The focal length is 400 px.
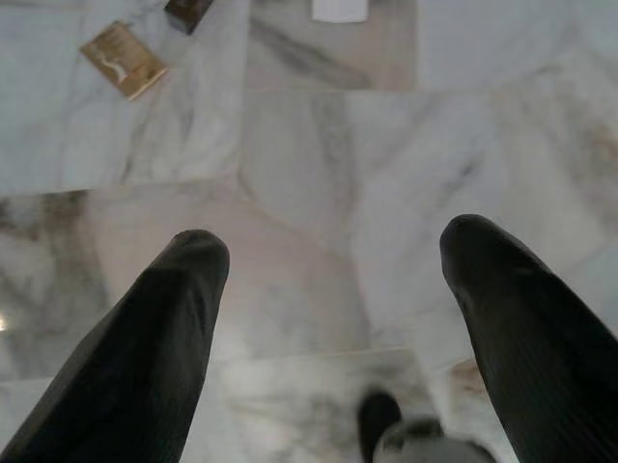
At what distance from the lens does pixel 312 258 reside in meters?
0.66

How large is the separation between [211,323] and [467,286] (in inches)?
2.31

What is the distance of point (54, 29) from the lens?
0.74m

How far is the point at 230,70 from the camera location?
2.332 feet

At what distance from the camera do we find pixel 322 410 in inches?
24.87

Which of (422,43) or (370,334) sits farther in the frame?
(422,43)

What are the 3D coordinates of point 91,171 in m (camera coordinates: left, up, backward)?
(0.383, 0.105, -0.682)

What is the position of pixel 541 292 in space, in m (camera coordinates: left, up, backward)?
(-0.040, -0.011, -0.068)

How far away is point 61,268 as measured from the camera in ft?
2.15

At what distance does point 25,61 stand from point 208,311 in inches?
34.83

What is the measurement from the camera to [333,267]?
0.66 metres

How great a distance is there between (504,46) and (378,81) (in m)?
0.30

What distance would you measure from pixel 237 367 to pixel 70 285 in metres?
0.31

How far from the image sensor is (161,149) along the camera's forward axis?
0.69m

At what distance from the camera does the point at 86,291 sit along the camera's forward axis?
64.9 cm

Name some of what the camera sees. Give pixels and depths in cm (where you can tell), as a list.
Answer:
- white card [341, 11]
- tan packet [124, 59]: 70.9 cm
